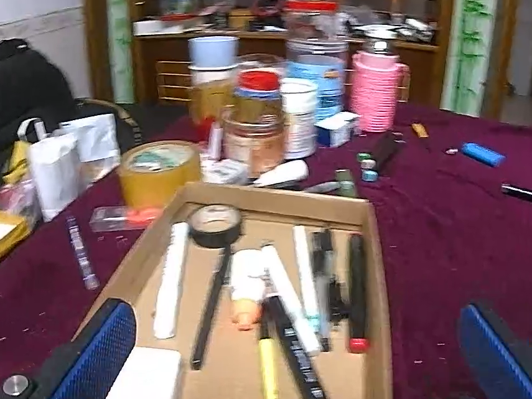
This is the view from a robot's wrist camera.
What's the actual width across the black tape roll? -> 5.4 centimetres
